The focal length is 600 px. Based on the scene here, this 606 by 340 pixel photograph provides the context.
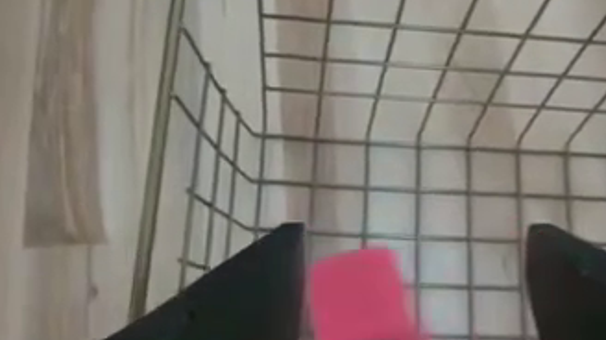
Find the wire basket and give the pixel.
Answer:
(509,157)

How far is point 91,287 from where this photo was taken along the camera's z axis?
31.1 centimetres

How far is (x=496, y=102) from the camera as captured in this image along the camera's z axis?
0.323m

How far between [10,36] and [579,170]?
0.326 metres

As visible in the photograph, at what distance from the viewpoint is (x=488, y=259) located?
317 millimetres

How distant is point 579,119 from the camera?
13.25 inches

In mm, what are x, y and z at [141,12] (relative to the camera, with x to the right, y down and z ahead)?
(-91, -90, 347)

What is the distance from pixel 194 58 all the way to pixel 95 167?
7.9cm

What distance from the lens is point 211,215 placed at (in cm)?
31.9

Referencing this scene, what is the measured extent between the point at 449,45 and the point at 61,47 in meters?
0.219

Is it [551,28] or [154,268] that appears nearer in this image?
[154,268]

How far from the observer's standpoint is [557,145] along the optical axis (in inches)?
13.12

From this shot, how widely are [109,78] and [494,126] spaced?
21.6 centimetres

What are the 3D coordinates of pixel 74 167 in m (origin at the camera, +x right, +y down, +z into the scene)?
(-0.117, -0.002, 0.325)

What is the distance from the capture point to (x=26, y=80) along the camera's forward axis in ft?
1.103

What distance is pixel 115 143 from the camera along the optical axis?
32.9 centimetres
